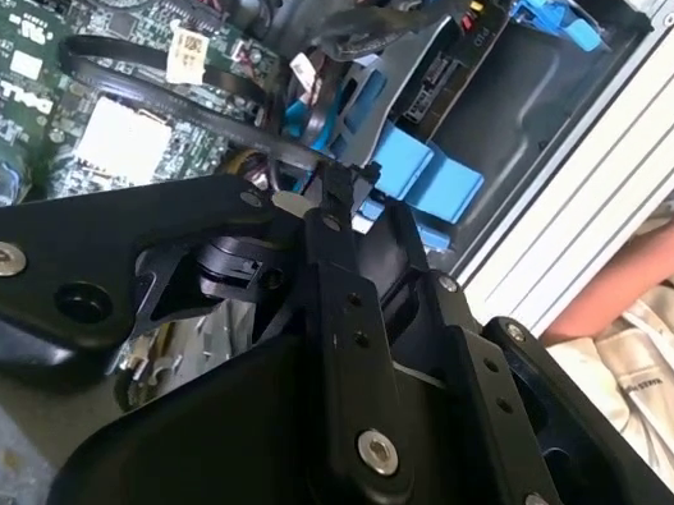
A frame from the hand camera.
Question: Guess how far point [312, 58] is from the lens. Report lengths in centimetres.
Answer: It's 26.4 centimetres away.

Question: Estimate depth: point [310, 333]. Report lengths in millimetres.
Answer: Maybe 84 millimetres.

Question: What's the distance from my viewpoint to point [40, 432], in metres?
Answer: Looks like 0.061 metres.

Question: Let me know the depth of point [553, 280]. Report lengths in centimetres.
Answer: Maybe 49.9 centimetres.

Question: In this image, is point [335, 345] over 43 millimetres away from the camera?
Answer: Yes.

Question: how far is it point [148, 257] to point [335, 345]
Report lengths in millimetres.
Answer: It's about 36 millimetres.

